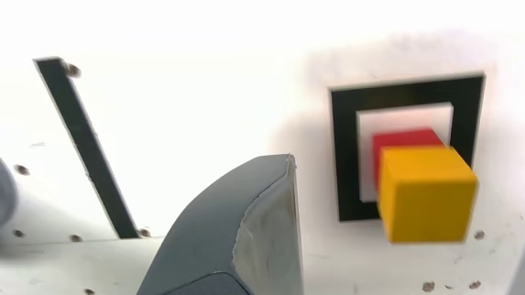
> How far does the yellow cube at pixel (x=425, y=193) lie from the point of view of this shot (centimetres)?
about 18.2 cm
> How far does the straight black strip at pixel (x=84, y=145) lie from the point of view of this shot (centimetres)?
about 26.3 cm
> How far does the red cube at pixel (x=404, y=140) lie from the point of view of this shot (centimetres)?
about 23.5 cm
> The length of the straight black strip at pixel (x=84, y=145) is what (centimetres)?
about 14.8 cm
